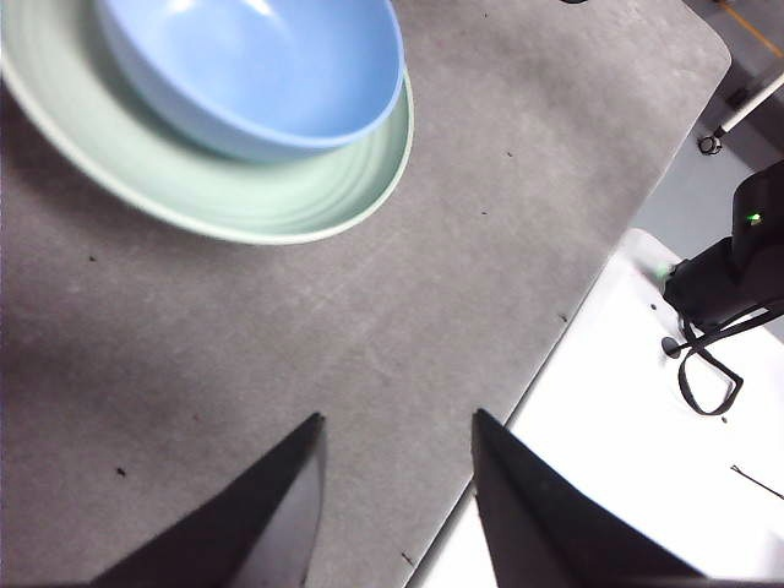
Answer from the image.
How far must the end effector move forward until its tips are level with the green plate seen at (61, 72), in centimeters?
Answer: 19.1 centimeters
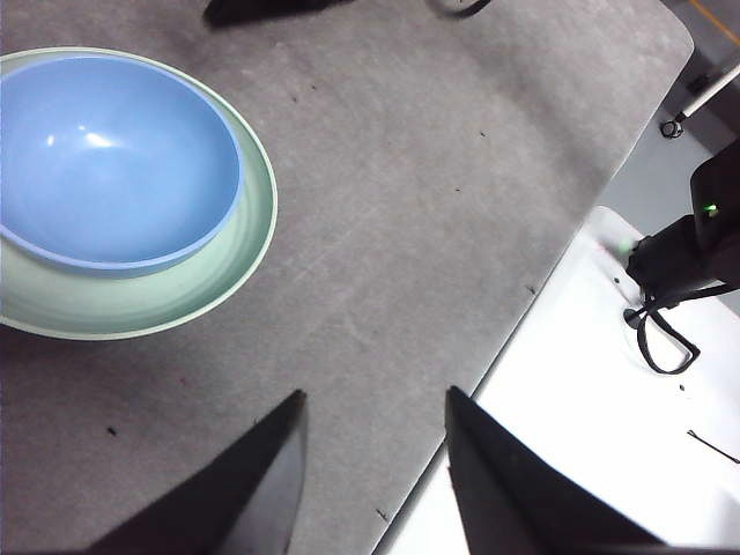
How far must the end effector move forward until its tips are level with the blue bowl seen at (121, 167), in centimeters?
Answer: 21.4 centimeters
